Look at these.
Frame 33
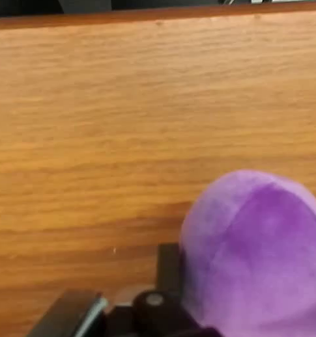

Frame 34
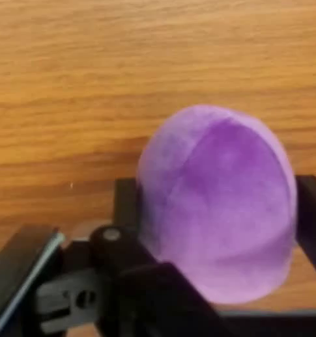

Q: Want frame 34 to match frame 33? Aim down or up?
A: up
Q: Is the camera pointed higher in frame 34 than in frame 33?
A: no
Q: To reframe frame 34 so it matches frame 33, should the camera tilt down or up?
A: up
